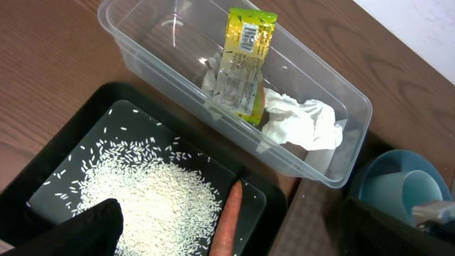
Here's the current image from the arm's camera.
Query: Would you need to add to the white tissue @ x=301, y=124's x-coordinate to reach the centre's x? Format: JSON
Result: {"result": "no"}
Query: Coming at the light blue cup @ x=397, y=191 from the same side as the orange carrot @ x=228, y=225: is that the right or left in the camera image? Format: JSON
Result: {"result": "left"}
Query: If one person said the light blue cup @ x=397, y=191 is left of the white tissue @ x=301, y=124 and another said the white tissue @ x=301, y=124 is left of the light blue cup @ x=397, y=191, which claim would be right, the second claim or the first claim? Format: JSON
Result: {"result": "the second claim"}
